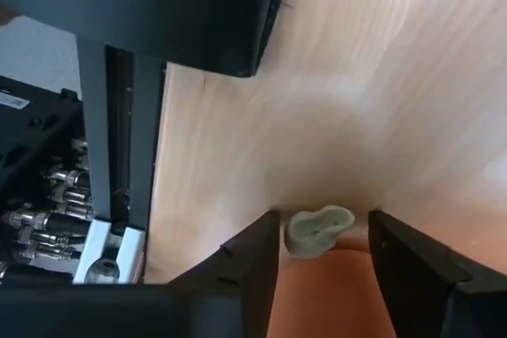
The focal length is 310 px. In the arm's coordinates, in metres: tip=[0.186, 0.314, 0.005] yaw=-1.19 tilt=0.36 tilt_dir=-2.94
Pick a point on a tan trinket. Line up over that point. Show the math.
Tan trinket: pixel (318, 230)
Spot straight below the gripper: (322, 220)
Offset right in the picture ~ -0.001 m
Offset up in the picture ~ 0.002 m
Picture right, in the arm's axes = (cos(yaw), sin(yaw)) = (cos(-1.19), sin(-1.19)) = (0.372, -0.928)
Picture up, in the arm's axes = (-sin(yaw), cos(yaw)) = (0.928, 0.372)
Move = offset right * picture right + offset up * picture up = -0.001 * (0.372, -0.928) + 0.002 * (0.928, 0.372) = (0.001, 0.002) m
Target = tip + move = (0.186, 0.314) + (0.001, 0.002) = (0.187, 0.316) m
Distance to move = sqrt(0.001**2 + 0.002**2) = 0.002 m
Lined up before moving (within 0.02 m)? 0.002 < 0.02, so yes
